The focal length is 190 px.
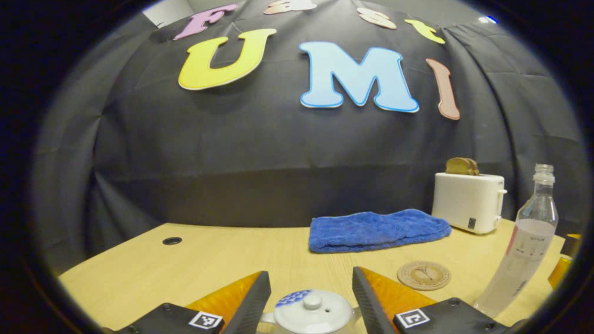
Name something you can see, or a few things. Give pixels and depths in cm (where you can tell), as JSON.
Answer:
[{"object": "bottle", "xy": [524, 249]}, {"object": "round coaster", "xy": [423, 274], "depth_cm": 20.8}, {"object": "folded blue towel", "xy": [377, 229], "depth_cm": 40.2}, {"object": "wooden table", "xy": [181, 271], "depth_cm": 25.6}]

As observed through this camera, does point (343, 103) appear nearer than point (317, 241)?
No

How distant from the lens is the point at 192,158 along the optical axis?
0.525 meters

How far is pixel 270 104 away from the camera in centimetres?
53.1

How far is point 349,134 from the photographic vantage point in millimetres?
520

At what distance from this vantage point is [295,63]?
1.773ft

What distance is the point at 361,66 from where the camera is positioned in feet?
1.746

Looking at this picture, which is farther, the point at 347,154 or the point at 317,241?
the point at 347,154

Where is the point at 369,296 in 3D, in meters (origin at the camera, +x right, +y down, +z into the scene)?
(0.044, 0.089, 0.082)

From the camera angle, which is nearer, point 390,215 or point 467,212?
point 467,212

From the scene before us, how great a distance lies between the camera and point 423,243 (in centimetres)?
33.6

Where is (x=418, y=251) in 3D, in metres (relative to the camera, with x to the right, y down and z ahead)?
(0.264, 0.202, 0.304)

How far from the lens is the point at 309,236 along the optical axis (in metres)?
0.421

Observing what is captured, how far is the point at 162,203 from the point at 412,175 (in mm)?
864

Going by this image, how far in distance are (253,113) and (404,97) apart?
0.493m

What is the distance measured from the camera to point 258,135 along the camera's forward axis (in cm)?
52.5

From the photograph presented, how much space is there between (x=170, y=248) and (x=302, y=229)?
383 millimetres

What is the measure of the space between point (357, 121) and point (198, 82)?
1.837ft
